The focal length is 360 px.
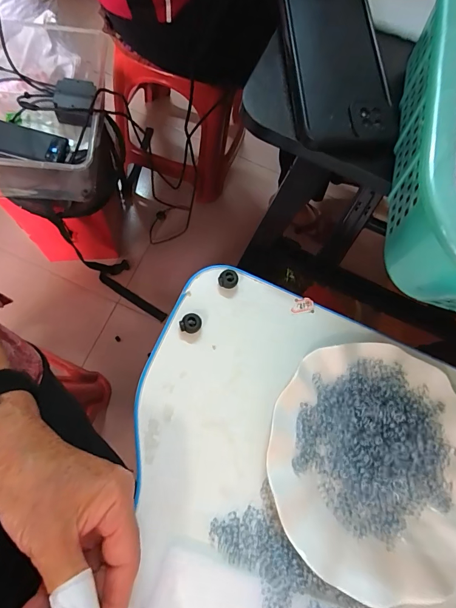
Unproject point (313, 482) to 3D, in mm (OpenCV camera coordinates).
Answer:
(66, 140, 310)

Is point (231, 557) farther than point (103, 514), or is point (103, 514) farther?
point (231, 557)

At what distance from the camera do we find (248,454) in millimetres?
313

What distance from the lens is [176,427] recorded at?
0.31 metres

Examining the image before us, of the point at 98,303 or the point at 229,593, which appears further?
the point at 98,303

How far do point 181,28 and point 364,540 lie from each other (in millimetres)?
709

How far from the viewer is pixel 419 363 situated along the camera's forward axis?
1.106 ft

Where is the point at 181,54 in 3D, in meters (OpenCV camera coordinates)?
(-0.088, -0.464, 0.608)

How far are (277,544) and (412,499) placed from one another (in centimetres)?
11.9

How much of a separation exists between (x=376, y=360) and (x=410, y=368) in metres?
0.03

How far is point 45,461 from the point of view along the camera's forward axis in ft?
0.74

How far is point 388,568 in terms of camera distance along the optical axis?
30.2 cm

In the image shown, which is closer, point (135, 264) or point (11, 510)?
point (11, 510)

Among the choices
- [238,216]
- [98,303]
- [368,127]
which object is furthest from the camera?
[238,216]

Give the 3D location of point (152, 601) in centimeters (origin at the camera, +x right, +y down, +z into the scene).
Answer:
(-5.8, 21.3, 28.1)

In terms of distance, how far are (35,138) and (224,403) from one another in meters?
0.64

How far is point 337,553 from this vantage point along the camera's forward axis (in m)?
0.30

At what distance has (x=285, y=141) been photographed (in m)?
0.28

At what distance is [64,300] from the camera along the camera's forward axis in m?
0.94

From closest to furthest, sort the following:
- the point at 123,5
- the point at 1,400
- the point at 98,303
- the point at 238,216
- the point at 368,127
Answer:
1. the point at 1,400
2. the point at 368,127
3. the point at 123,5
4. the point at 98,303
5. the point at 238,216

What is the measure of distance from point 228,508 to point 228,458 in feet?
0.12

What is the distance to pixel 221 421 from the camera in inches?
12.48

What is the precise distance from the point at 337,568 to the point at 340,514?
0.04 meters
